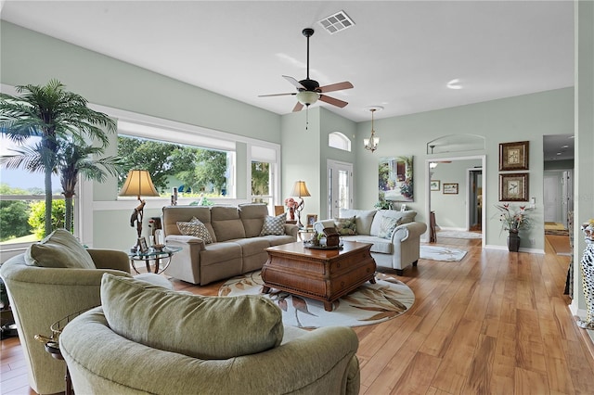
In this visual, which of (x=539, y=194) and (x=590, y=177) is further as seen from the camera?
(x=539, y=194)

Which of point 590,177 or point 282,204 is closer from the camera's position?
point 590,177

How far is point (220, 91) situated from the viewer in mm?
5680

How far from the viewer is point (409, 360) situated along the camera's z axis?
2145mm

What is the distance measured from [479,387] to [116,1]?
445 centimetres

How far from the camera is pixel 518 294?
350 centimetres

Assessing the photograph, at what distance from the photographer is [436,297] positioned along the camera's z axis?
3.41 metres

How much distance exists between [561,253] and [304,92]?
607 cm

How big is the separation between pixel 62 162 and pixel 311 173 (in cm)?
460

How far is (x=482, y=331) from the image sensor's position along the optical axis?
8.44 feet

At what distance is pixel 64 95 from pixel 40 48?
4.89 ft

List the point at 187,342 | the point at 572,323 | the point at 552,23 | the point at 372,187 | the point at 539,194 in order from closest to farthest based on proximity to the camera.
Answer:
the point at 187,342, the point at 572,323, the point at 552,23, the point at 539,194, the point at 372,187

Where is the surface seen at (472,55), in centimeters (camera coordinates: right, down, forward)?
(247, -200, 427)

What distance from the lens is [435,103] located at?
6.53 meters

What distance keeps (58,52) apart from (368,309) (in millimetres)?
4817

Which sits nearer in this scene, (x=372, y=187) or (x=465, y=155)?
(x=465, y=155)

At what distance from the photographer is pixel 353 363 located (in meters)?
1.23

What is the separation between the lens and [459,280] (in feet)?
13.3

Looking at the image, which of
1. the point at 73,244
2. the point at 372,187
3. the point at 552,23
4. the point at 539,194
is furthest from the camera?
the point at 372,187

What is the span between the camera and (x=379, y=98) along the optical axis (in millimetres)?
6172

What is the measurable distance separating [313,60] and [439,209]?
313 inches

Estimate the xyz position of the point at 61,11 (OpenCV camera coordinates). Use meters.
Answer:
(-2.51, -1.99, 3.26)

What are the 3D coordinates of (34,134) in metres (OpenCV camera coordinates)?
(-2.36, -0.56, 2.74)
